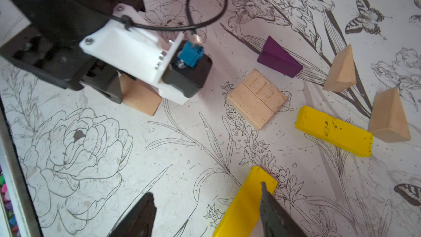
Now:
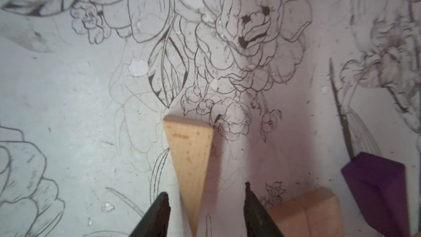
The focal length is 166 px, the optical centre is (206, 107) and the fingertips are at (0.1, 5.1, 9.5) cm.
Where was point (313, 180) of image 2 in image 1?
[245, 72]
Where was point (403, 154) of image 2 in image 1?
[288, 37]
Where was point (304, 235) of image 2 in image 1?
[248, 93]
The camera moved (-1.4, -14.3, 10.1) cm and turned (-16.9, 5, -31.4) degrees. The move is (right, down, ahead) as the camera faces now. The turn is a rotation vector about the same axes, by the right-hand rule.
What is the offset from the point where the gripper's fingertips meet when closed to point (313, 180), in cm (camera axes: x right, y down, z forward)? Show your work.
Same point in image 1: (245, 72)
Lens distortion: small
With the camera's turn undone = (245, 72) rotated by (16.9, -5, 31.4) degrees = (260, 45)
Shift in y = 45 - 180 = -135 px
Pixels from centre = 45 - 107 = -62 px
Depth = (focal length * move down - pixels from centre * move ahead) / shift = (166 * (-14.3) - (-62) * 10.1) / (-135) = (-2373.8 - (-626.2)) / (-135) = -1747.6 / (-135) = 12.9 cm
Right of the camera: about 8.4 cm
Down from the camera: about 5.3 cm
Offset = (right, down, depth) - fingertips = (8.4, 5.3, 12.9) - (0.1, 5.1, 9.5) = (8.3, 0.2, 3.4) cm
Would the fingertips close on that exact spot? no
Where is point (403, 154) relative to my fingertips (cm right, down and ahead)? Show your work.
Same point in image 1: (288, 37)
Lens distortion: small, but non-square pixels can throw off triangulation
Estimated depth: about 15.5 cm
Right of the camera: about 18.4 cm
Down from the camera: about 4.2 cm
Offset = (right, down, depth) - fingertips = (18.4, 4.2, 15.5) - (0.1, 5.1, 9.5) = (18.3, -0.9, 6.0) cm
Would the fingertips close on that exact spot? no
